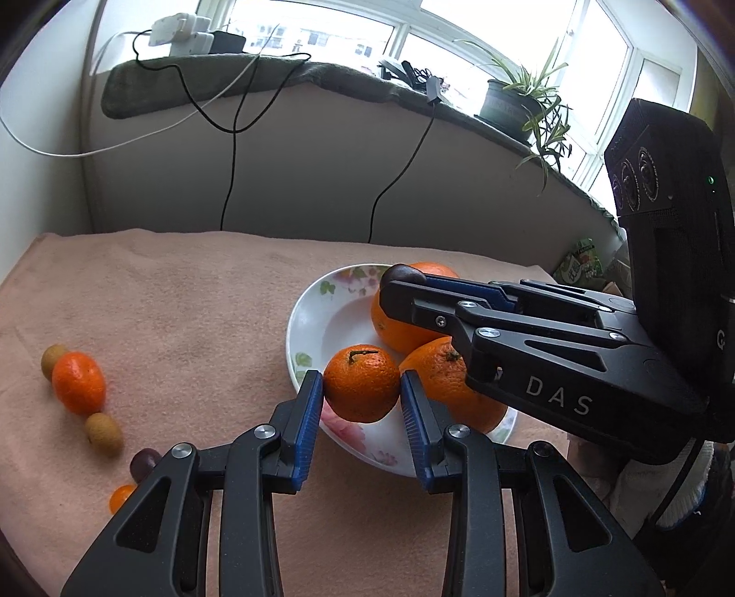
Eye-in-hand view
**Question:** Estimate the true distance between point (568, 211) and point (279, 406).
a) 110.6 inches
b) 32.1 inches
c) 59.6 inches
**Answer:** b

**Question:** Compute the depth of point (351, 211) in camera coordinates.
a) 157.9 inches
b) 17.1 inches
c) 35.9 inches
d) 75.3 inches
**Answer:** b

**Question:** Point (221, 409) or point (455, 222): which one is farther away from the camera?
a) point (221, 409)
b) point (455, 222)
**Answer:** b

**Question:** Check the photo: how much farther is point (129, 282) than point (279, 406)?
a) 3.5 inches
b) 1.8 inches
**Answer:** a

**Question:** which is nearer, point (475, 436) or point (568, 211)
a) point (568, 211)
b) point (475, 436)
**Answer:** b

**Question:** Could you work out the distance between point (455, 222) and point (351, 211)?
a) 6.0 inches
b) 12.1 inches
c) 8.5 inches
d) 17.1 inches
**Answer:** c

